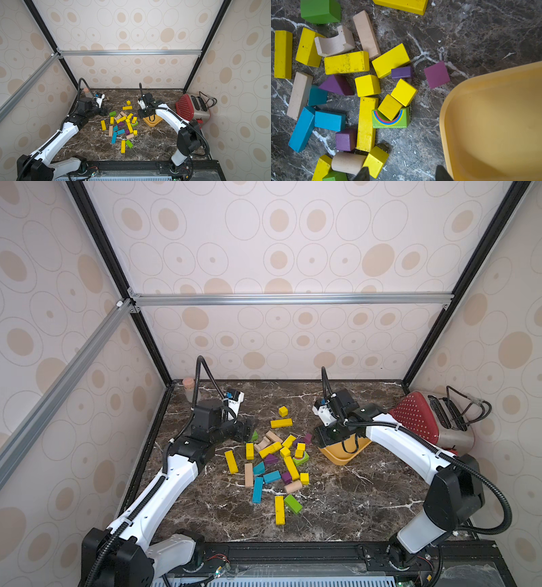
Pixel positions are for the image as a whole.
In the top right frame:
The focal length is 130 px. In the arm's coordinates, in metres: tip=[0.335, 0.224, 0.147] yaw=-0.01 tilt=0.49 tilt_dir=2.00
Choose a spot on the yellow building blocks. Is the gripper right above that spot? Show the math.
Yellow building blocks: pixel (346, 62)
Going straight down, the gripper lands at: (420, 127)
Error right in the picture: about -0.126 m
Error up in the picture: about 0.102 m
Picture right, in the arm's axes = (cos(yaw), sin(yaw)) = (cos(-0.01), sin(-0.01)) = (1.000, -0.010)
Picture up, in the arm's axes = (-sin(yaw), cos(yaw)) = (0.010, 1.000)
Move = error right * picture right + error up * picture up = -0.126 * (1.000, -0.010) + 0.102 * (0.010, 1.000) = (-0.125, 0.103) m
New position = tip + move = (0.335, 0.224) + (-0.125, 0.103) = (0.210, 0.327) m
Distance to move = sqrt((-0.125)^2 + 0.103^2) = 0.162 m
Lined up (within 0.02 m)? 0.162 >= 0.02, so no
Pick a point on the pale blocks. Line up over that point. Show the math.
Pale blocks: pixel (366, 34)
Going straight down, the gripper lands at: (420, 127)
Error right in the picture: about -0.092 m
Error up in the picture: about 0.148 m
Picture right, in the arm's axes = (cos(yaw), sin(yaw)) = (cos(-0.01), sin(-0.01)) = (1.000, -0.010)
Picture up, in the arm's axes = (-sin(yaw), cos(yaw)) = (0.010, 1.000)
Move = error right * picture right + error up * picture up = -0.092 * (1.000, -0.010) + 0.148 * (0.010, 1.000) = (-0.091, 0.149) m
New position = tip + move = (0.335, 0.224) + (-0.091, 0.149) = (0.244, 0.373) m
Distance to move = sqrt((-0.091)^2 + 0.149^2) = 0.175 m
Lined up to begin with (within 0.02 m)? 0.175 >= 0.02, so no
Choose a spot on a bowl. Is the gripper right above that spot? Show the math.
Bowl: pixel (520, 123)
Going straight down, the gripper lands at: (420, 127)
Error right in the picture: about 0.145 m
Error up in the picture: about 0.014 m
Picture right, in the arm's axes = (cos(yaw), sin(yaw)) = (cos(-0.01), sin(-0.01)) = (1.000, -0.010)
Picture up, in the arm's axes = (-sin(yaw), cos(yaw)) = (0.010, 1.000)
Move = error right * picture right + error up * picture up = 0.145 * (1.000, -0.010) + 0.014 * (0.010, 1.000) = (0.145, 0.013) m
New position = tip + move = (0.335, 0.224) + (0.145, 0.013) = (0.480, 0.237) m
Distance to move = sqrt(0.145^2 + 0.013^2) = 0.146 m
Lined up (within 0.02 m)? 0.146 >= 0.02, so no
